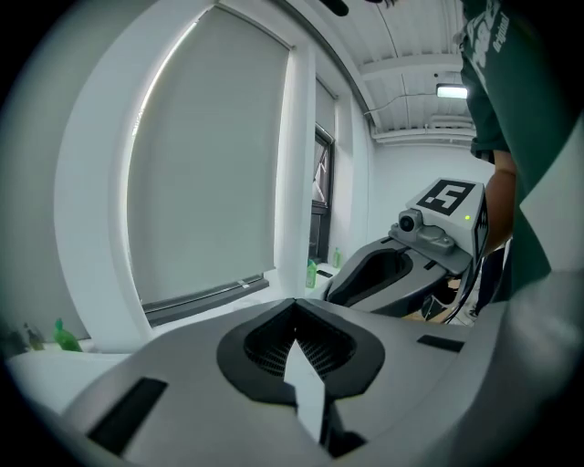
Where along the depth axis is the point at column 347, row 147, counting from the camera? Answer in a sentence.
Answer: From the viewpoint of this photo, the point at column 347, row 147 is 124.8 centimetres away.
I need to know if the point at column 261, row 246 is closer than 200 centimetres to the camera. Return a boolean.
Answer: true
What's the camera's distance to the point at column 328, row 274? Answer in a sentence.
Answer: The estimated depth of the point at column 328, row 274 from the camera is 122.5 centimetres.
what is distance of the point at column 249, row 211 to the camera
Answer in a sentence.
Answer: The point at column 249, row 211 lies at roughly 70.8 centimetres from the camera.
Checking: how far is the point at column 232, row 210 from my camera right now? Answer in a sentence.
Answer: The range from the camera to the point at column 232, row 210 is 63.5 centimetres.
